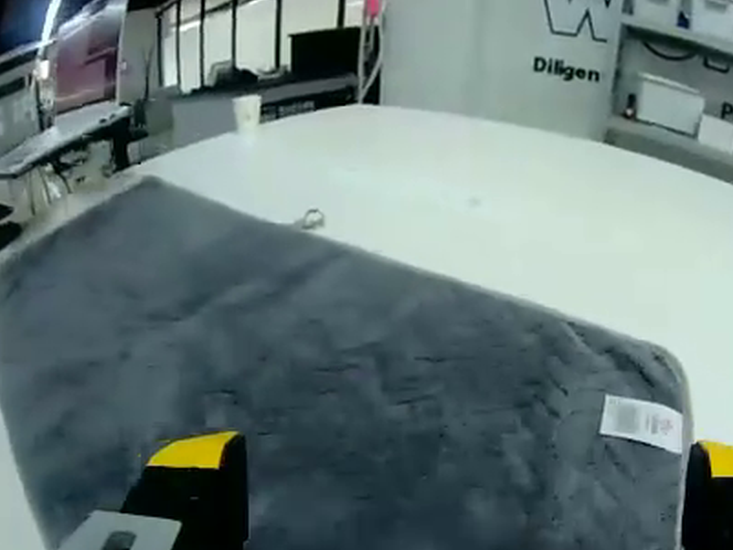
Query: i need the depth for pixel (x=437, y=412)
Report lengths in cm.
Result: about 18.9 centimetres
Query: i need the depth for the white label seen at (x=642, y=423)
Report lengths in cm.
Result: about 16.2 centimetres
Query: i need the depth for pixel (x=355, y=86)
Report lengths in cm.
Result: about 271.8 centimetres
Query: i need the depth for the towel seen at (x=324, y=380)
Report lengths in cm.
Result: about 21.2 centimetres
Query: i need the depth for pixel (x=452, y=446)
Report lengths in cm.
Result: about 16.9 centimetres
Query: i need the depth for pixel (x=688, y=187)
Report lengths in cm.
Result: about 52.9 centimetres
